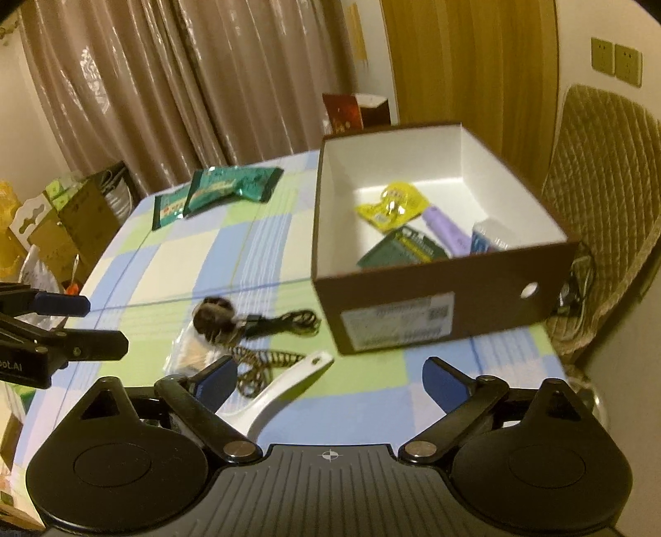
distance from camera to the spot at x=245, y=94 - 131 cm
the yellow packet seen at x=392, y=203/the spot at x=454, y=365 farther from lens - the yellow packet seen at x=392, y=203
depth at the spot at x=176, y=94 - 119 cm
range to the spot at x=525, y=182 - 29 cm
